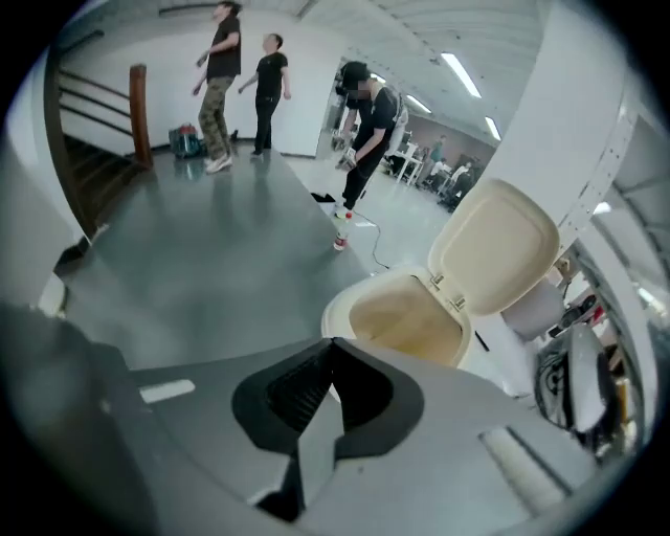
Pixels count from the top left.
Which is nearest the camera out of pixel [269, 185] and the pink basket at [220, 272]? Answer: I don't see the pink basket anywhere in the frame.
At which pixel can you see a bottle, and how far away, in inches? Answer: [340, 239], 34 inches
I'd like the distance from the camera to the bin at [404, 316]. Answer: Roughly 15 inches
